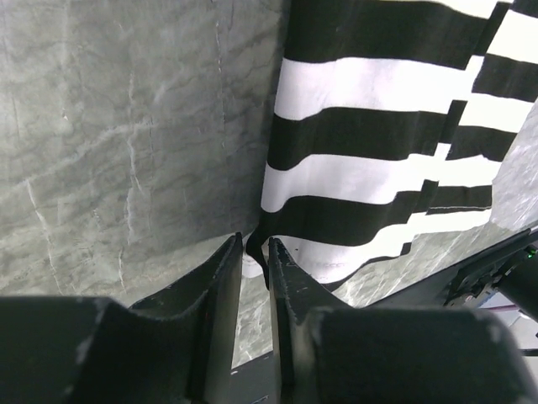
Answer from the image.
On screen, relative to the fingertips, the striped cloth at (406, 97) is higher.
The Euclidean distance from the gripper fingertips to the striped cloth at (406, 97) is 88 millimetres.
